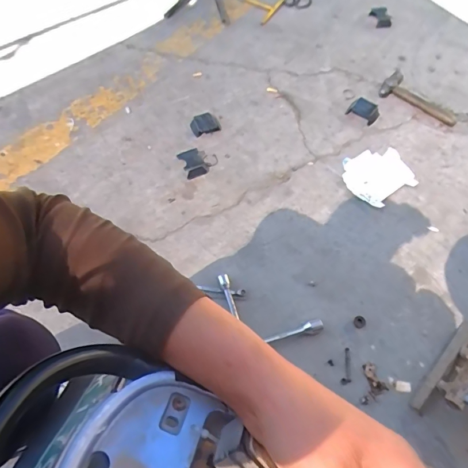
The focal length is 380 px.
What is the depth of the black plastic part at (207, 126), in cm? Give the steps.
Opposite edges: (190, 128), (218, 120)
Physical size ≈ 8.6 cm
Size in pixels = √((218 - 190)² + (128 - 120)²) = 29 px
Depth = focal length × physical size / size in pixels = 380 × 8.6 / 29 = 112.7 cm
